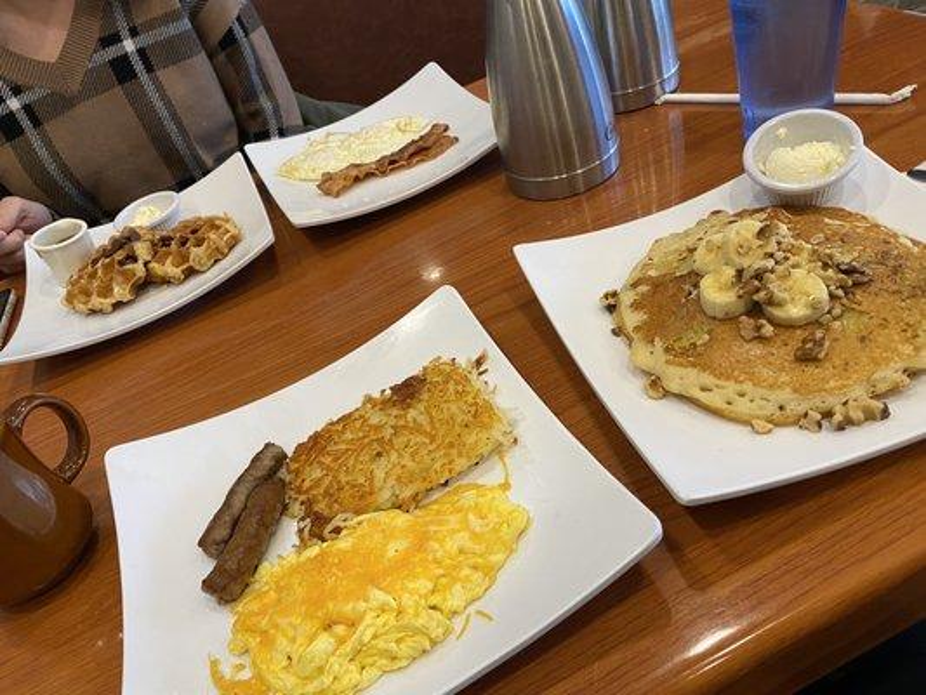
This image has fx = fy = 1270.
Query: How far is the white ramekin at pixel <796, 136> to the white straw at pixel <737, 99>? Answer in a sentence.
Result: The distance of the white ramekin at pixel <796, 136> from the white straw at pixel <737, 99> is about 121 mm.
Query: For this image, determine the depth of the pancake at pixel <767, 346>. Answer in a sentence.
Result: The camera sees the pancake at pixel <767, 346> at a depth of 765 mm.
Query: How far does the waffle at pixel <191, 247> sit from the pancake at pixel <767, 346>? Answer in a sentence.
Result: The vector from the pancake at pixel <767, 346> to the waffle at pixel <191, 247> has a length of 476 mm.
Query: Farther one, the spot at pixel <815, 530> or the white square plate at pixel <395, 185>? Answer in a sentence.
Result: In terms of distance to the camera, between the spot at pixel <815, 530> and the white square plate at pixel <395, 185> the larger belongs to the white square plate at pixel <395, 185>.
